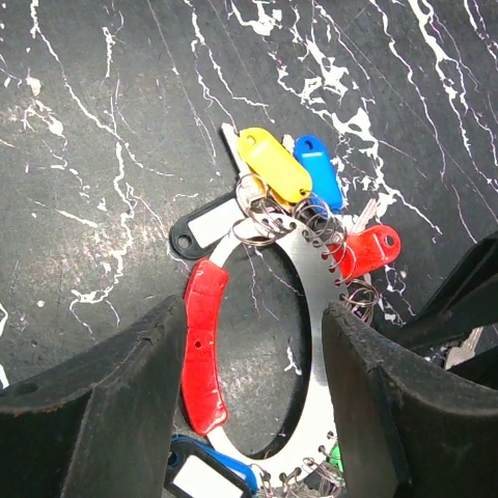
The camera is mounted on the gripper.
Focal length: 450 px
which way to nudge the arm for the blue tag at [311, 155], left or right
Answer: right
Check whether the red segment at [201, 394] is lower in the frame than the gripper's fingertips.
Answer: yes
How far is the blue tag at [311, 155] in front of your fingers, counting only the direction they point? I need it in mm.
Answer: around 117 millimetres
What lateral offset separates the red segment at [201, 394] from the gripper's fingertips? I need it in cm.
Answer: left 2.5 centimetres
